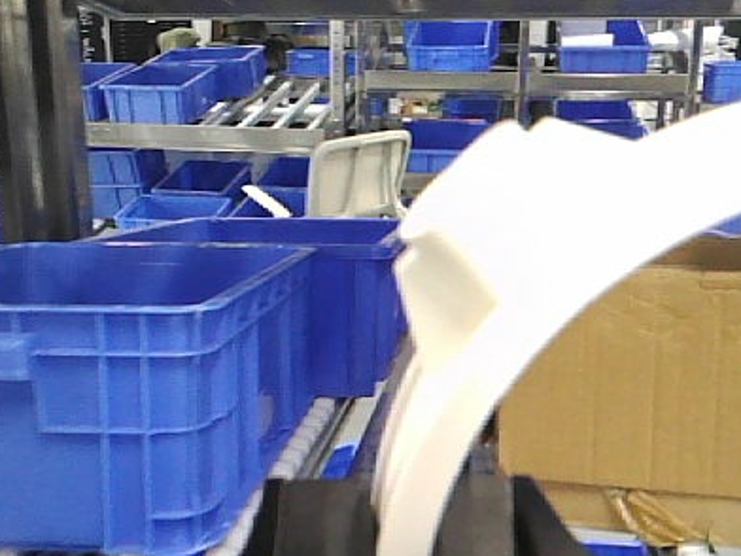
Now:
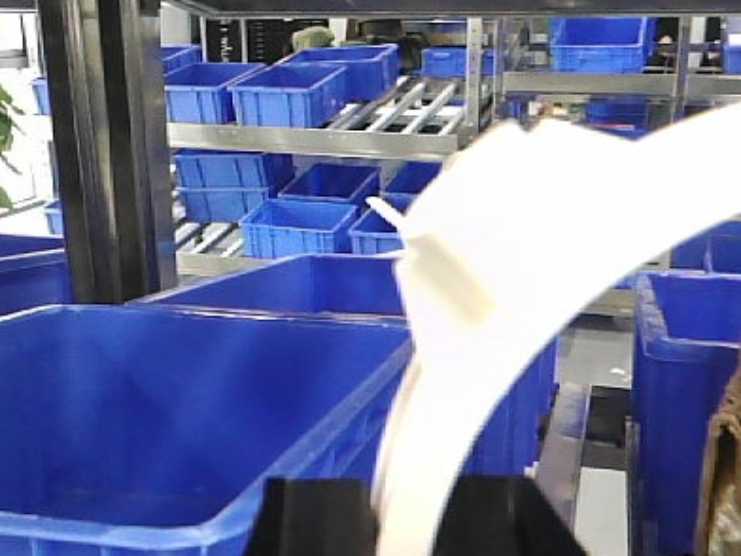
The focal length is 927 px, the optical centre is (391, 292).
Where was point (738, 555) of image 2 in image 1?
hidden
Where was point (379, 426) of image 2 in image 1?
[284, 295]
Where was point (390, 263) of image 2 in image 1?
[274, 223]
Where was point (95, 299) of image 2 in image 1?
hidden
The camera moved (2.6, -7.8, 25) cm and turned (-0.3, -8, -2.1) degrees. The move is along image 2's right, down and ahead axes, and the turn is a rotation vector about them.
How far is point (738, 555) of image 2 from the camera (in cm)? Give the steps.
Same point in image 1: hidden, so can't triangulate
Depth by eye ≈ 38.3 cm
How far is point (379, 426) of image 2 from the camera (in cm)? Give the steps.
Same point in image 1: (284, 295)
Lens distortion: small
Corrected for the turn = (284, 295) rotated by (0.3, 8, 2.1) degrees = (414, 289)
Shift in y = 289 − 426 = -137 px
Pixels from centre = 289 − 292 = -3 px
Depth = (focal length × move down − pixels from centre × move ahead) ÷ shift = (927 × (-7.8) − (-3) × 25) ÷ (-137) = (-7230.6 − (-75)) ÷ (-137) = -7155.6 ÷ (-137) = 52.2 cm
